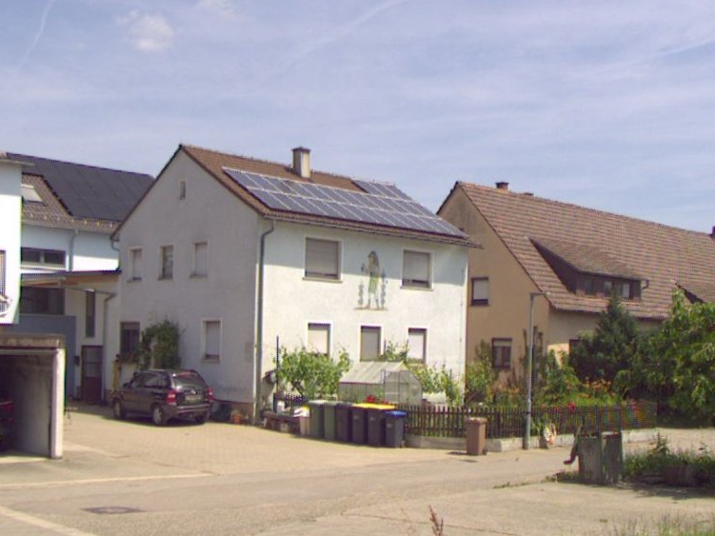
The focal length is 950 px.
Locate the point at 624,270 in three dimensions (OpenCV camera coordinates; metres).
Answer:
(12.48, 0.21, 45.70)

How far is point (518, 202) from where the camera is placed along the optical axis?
156ft

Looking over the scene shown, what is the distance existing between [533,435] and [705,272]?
112ft

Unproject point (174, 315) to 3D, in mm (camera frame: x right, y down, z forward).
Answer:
(-6565, 1621, 33505)

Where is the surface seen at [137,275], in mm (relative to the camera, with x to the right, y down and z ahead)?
(-8403, 288, 35785)

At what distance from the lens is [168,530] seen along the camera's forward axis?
11.5 meters

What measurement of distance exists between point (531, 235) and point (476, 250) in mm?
2683

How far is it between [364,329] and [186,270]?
6627 mm

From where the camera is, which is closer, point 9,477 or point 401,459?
point 9,477

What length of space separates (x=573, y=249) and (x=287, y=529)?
36145 mm

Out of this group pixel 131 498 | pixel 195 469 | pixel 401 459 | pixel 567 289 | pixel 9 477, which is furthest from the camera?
pixel 567 289

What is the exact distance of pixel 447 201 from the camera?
46.0 m

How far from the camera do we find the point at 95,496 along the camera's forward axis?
14554mm

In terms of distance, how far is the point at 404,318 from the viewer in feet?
115

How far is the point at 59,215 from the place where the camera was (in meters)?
38.7

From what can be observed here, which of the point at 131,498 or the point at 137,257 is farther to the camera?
the point at 137,257

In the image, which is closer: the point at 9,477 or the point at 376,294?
the point at 9,477

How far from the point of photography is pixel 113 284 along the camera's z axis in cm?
3669

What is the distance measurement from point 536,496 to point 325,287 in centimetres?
1758

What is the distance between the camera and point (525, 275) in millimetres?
42827

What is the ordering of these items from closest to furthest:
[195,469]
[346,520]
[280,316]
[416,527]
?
[416,527] → [346,520] → [195,469] → [280,316]

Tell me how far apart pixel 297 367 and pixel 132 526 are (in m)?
18.3

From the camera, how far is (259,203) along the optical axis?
30.7 metres
